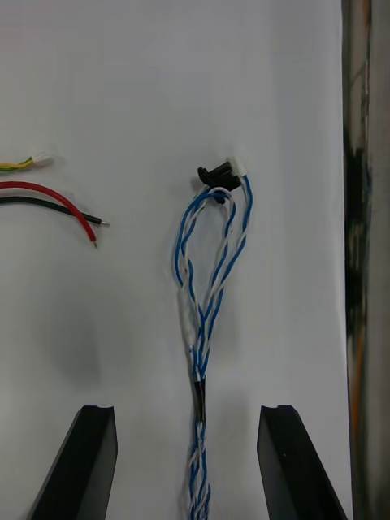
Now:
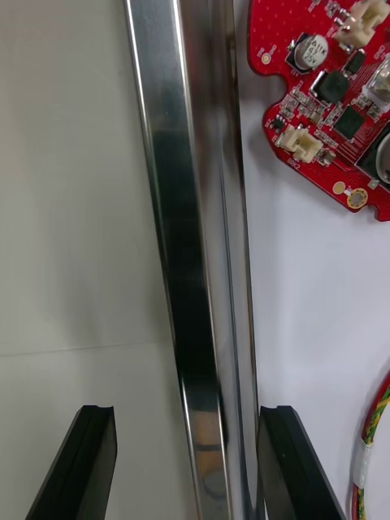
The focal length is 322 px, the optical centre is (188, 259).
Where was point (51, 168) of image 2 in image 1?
out of view
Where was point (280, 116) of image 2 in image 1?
out of view
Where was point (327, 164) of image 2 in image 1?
out of view
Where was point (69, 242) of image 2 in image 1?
out of view
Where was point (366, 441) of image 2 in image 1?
out of view
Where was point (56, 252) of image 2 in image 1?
out of view
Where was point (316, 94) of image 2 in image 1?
out of view
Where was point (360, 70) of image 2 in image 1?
out of view
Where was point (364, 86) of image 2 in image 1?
out of view
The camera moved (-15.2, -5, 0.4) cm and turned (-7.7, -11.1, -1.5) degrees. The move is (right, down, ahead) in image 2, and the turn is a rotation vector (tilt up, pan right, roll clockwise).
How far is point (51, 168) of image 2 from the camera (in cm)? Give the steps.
Same point in image 1: out of view, so can't triangulate
Depth ≈ 9.9 cm
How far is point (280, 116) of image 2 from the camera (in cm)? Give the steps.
Same point in image 1: out of view, so can't triangulate
Depth ≈ 8.0 cm
